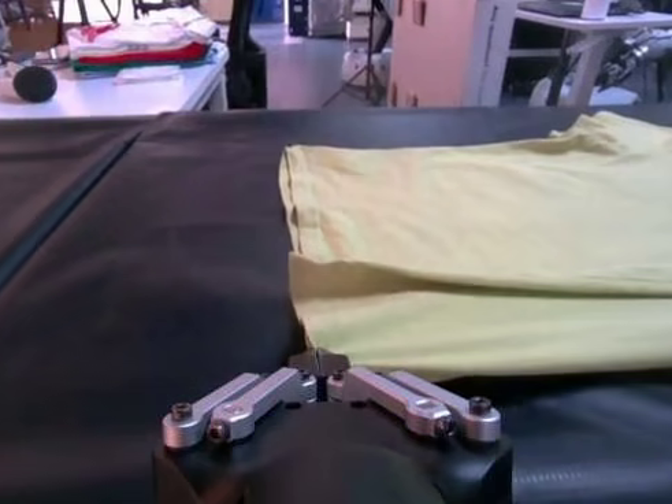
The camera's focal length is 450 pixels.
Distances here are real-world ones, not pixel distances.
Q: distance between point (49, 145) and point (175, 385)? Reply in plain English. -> Approximately 45.0 cm.
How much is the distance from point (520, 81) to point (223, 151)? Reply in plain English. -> It comes to 380.1 cm.
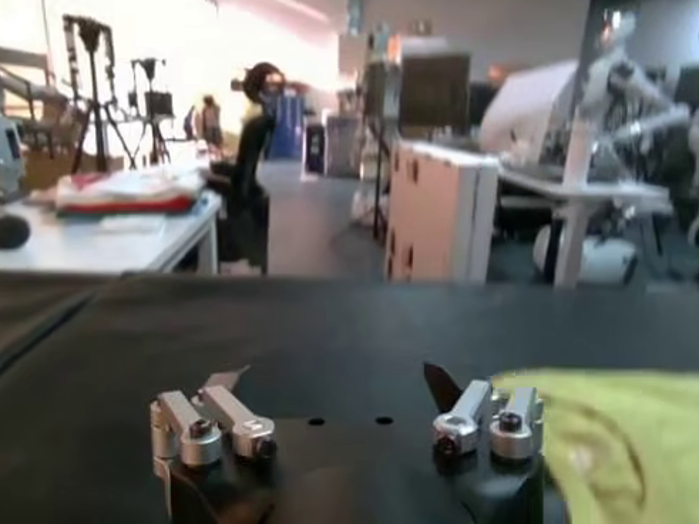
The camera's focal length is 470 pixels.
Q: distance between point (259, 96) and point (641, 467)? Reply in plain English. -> Approximately 178.4 cm.
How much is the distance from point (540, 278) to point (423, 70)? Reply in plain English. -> It comes to 152.4 cm.
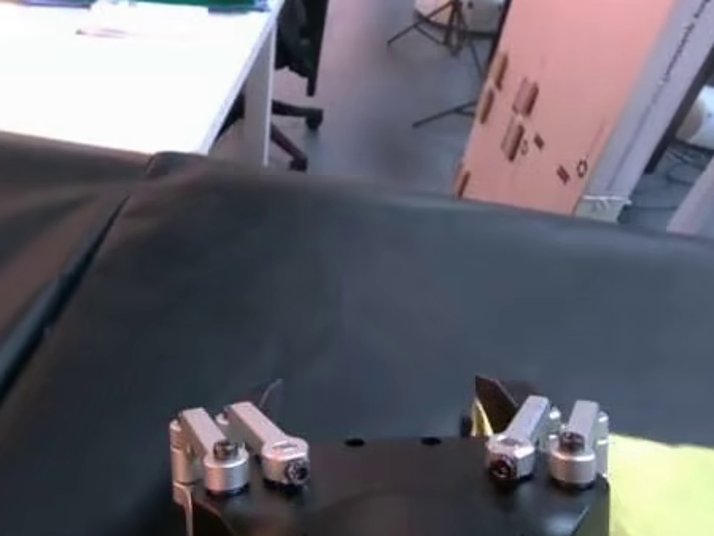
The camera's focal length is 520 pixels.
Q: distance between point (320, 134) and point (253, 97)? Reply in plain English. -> Approximately 117.6 cm.
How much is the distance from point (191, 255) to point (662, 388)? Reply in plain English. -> It comes to 27.4 cm.
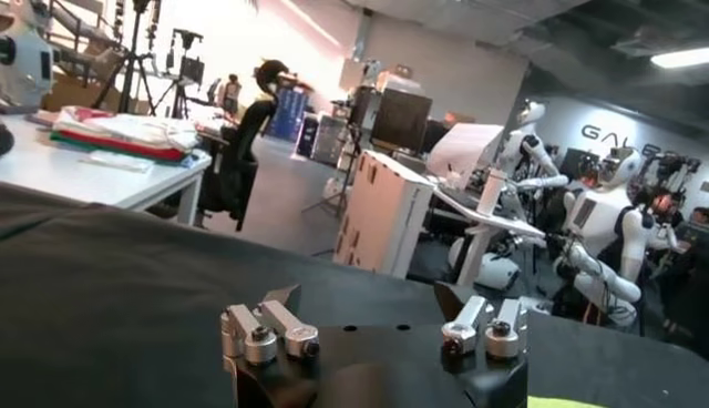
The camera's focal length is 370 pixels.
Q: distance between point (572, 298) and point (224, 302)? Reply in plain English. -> Approximately 225.1 cm.
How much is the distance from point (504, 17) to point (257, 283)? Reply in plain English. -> It comes to 692.0 cm.
